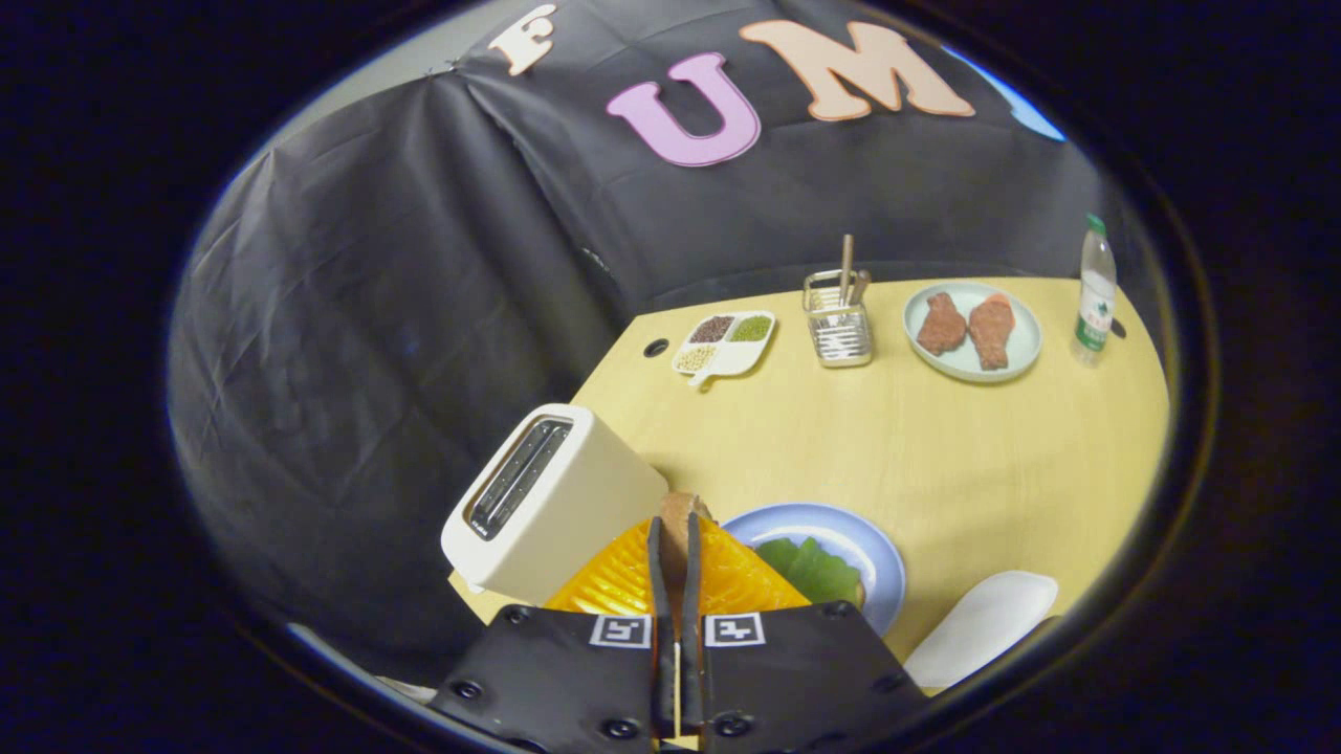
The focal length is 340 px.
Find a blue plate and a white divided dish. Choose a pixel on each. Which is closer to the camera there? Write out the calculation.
Blue plate: pixel (850, 537), depth ≈ 24.7 cm
White divided dish: pixel (733, 359), depth ≈ 51.3 cm
Depths: 24.7 < 51.3
Closer: blue plate
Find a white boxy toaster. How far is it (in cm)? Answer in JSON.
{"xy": [566, 488], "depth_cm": 26.3}
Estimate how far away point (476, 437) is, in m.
0.645
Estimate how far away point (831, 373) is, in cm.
42.2
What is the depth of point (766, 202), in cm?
60.0
